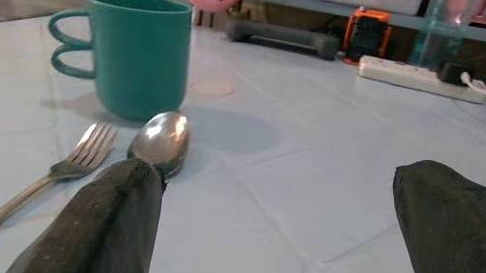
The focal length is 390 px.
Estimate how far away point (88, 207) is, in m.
0.070
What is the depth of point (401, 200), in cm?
9.8
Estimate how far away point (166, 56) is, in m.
0.297
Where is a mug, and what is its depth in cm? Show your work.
Location: (140, 53)
Edge pixels: (55, 50), (188, 62)
Apparent span = √((188 - 55)² + (62 - 50)²) = 134 px
Physical span ≈ 10.3 cm
Depth = focal length × physical span / apparent span = 390 × 10.3 / 134 = 30.0 cm
